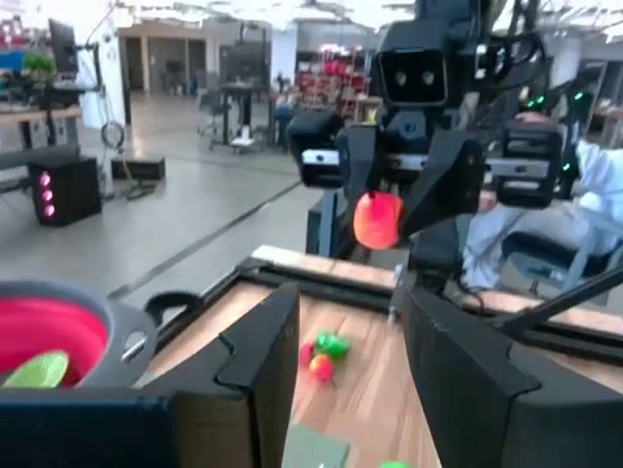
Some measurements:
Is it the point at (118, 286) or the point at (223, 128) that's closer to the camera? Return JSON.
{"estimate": "point at (118, 286)"}
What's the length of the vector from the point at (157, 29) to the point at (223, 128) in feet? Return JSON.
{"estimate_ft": 4.9}
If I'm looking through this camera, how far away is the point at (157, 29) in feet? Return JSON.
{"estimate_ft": 18.1}
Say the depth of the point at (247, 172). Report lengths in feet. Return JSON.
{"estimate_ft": 17.4}
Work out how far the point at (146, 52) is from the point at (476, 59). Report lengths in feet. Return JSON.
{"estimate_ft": 20.2}
